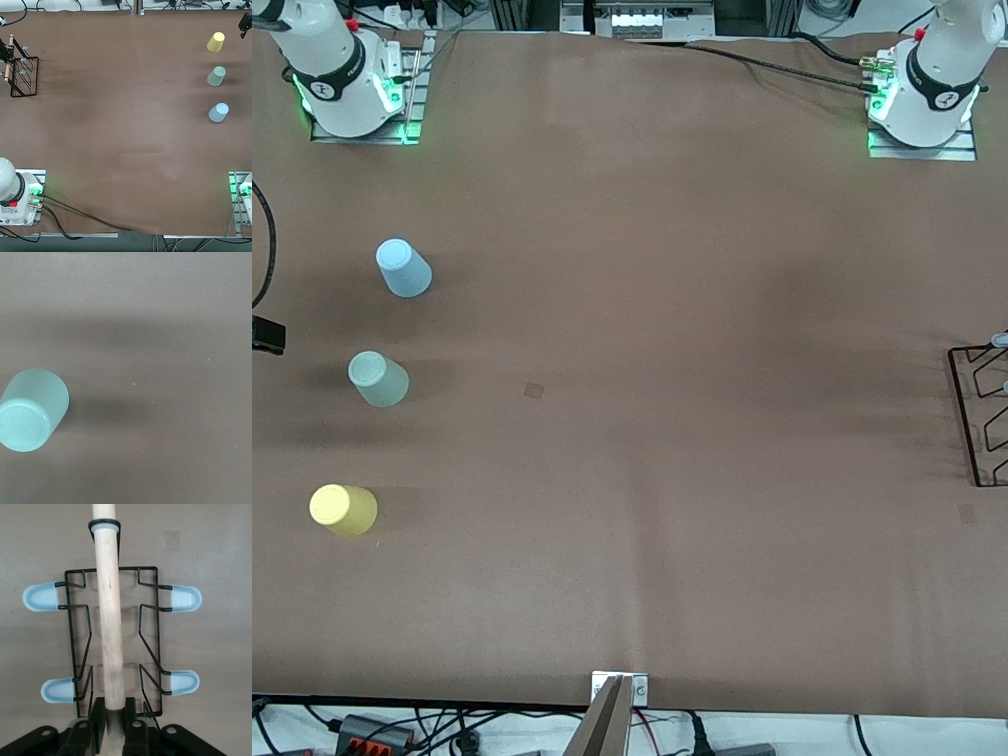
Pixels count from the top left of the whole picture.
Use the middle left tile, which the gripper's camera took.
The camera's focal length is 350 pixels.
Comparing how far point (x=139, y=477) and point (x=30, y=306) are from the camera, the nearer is point (x=30, y=306).
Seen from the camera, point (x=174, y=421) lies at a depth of 42.6 centimeters.
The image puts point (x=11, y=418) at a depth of 32.4 centimeters.
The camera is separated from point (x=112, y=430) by 42.5 centimeters.
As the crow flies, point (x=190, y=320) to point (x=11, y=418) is 21.9 centimeters.
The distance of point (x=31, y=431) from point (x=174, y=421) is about 17.9 centimeters.
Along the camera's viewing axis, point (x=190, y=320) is 39.4 centimeters out.
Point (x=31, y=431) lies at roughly 33.0 centimeters from the camera.
